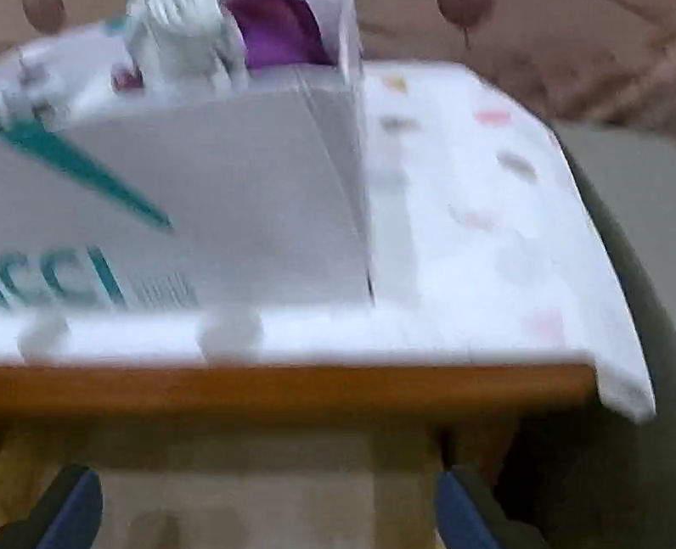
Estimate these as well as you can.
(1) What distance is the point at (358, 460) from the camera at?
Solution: Close to 16.8 in.
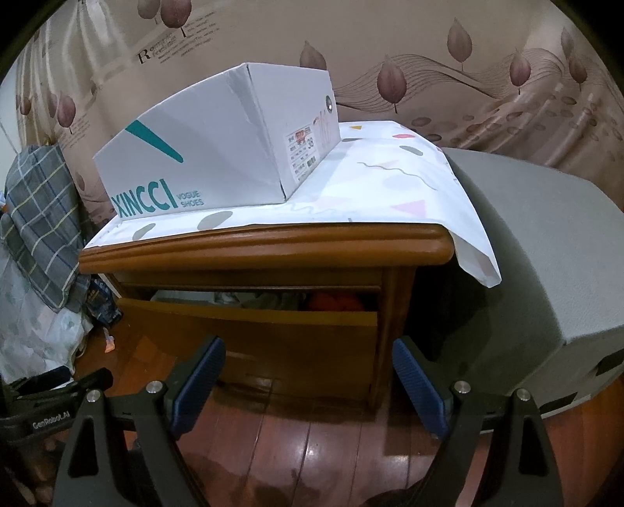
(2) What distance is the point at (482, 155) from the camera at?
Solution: Close to 12.3 in.
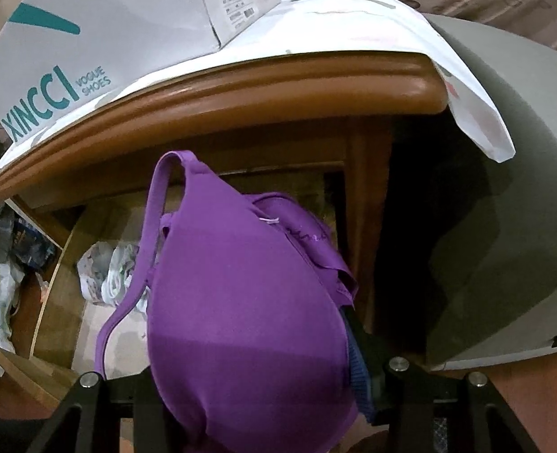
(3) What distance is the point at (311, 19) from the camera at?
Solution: Close to 5.7 in.
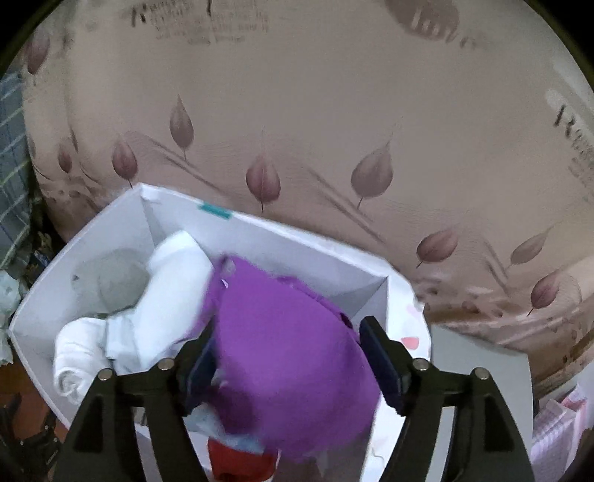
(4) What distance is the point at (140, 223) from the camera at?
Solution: Close to 9.4 in.
